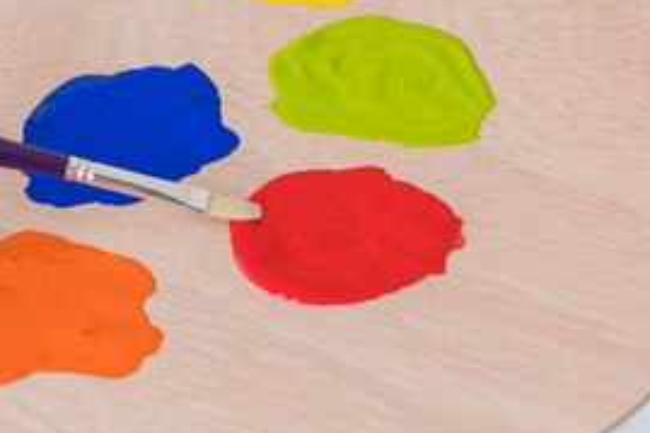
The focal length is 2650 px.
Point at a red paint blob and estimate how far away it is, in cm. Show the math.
Position in the image: (344, 235)
Edge pixels: (233, 243), (460, 228)
Apparent size = √((460 − 233)² + (243 − 228)²) = 227 px
Actual size ≈ 5.6 cm
Distance from the camera = focal length × actual size / apparent size = 2650 × 5.6 / 227 = 65.4 cm
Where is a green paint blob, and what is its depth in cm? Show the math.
Position in the image: (382, 83)
Edge pixels: (269, 71), (491, 95)
Apparent size = √((491 − 269)² + (95 − 71)²) = 223 px
Actual size ≈ 5.9 cm
Distance from the camera = focal length × actual size / apparent size = 2650 × 5.9 / 223 = 70.1 cm
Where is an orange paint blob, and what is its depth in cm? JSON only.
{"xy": [37, 313], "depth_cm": 63.6}
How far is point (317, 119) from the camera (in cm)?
69.3
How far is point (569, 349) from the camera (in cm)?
61.3
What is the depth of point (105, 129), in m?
0.692
